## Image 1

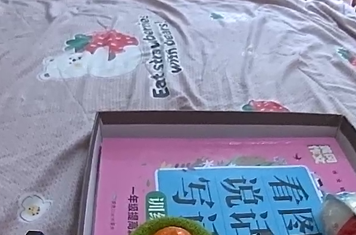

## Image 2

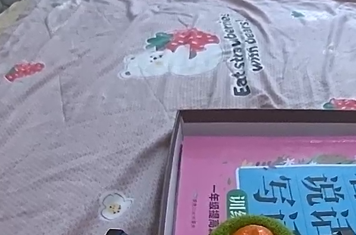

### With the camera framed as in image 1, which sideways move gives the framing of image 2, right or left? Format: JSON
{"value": "left"}

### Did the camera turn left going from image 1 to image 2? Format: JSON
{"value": "yes"}

